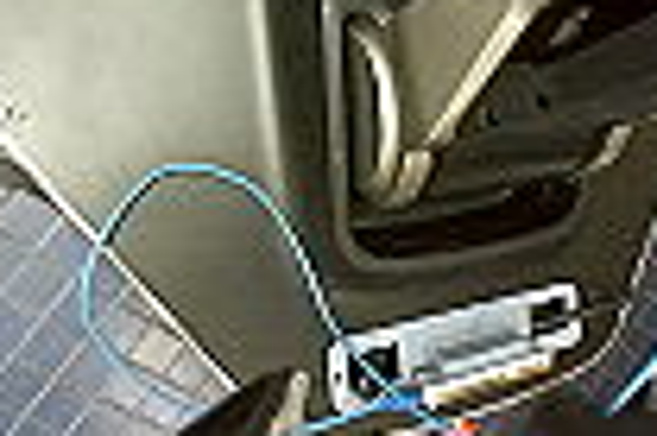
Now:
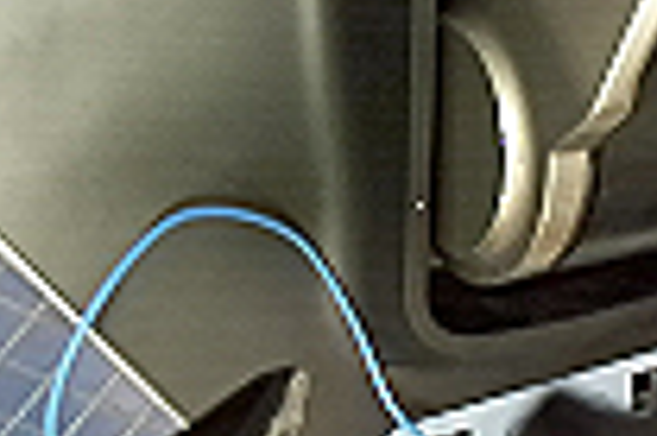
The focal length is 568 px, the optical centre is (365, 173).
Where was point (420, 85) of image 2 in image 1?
[333, 73]
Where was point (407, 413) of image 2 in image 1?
[343, 330]
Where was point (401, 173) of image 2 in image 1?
[325, 136]
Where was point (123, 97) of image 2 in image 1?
[132, 89]
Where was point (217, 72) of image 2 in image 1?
[196, 72]
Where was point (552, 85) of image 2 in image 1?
[407, 61]
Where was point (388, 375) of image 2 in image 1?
[329, 295]
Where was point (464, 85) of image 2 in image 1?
[360, 70]
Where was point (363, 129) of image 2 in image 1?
[298, 108]
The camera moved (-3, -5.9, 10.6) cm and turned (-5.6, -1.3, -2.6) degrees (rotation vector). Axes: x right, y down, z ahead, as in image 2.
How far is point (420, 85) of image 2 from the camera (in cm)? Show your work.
In image 1: (333, 73)
Lens distortion: small
With the camera's turn undone = (333, 73) rotated by (5.6, 1.3, 2.6) degrees = (351, 14)
Disparity in y = 14 - 85 = -71 px
Pixels from centre = 14 - 173 = -159 px
Depth = (focal length * move down - pixels from centre * move ahead) / disparity = (568 * (-5.9) - (-159) * 10.6) / (-71) = (-3351.2 - (-1685.4)) / (-71) = -1665.8 / (-71) = 23.5 cm
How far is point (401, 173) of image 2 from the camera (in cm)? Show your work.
In image 1: (325, 136)
Lens distortion: small
With the camera's turn undone = (325, 136) rotated by (5.6, 1.3, 2.6) degrees = (341, 78)
Disparity in y = 78 - 173 = -95 px
Pixels from centre = 78 - 173 = -95 px
Depth = (focal length * move down - pixels from centre * move ahead) / disparity = (568 * (-5.9) - (-95) * 10.6) / (-95) = (-3351.2 - (-1007)) / (-95) = -2344.2 / (-95) = 24.7 cm
